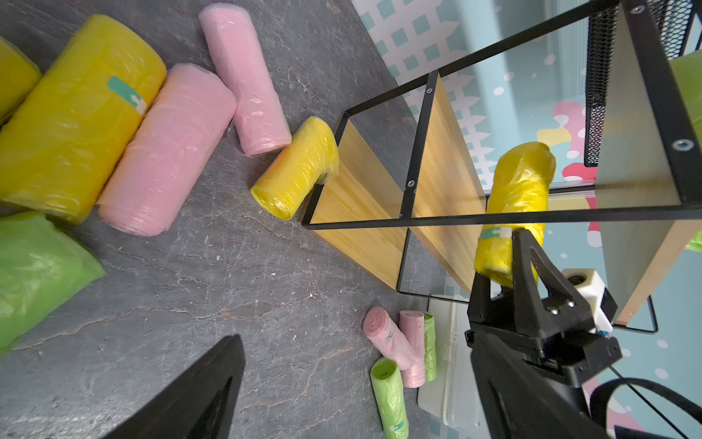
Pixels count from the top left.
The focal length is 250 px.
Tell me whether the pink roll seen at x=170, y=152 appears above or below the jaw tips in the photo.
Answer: above
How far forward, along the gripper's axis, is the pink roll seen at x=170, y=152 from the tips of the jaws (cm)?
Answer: about 13.2 cm
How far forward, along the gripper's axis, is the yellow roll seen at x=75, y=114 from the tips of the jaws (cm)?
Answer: about 10.7 cm
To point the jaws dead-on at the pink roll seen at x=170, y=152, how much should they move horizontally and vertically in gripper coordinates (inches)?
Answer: left 5.8 in, up 1.6 in
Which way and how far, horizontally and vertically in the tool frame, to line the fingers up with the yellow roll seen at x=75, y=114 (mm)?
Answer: left 181 mm, up 70 mm
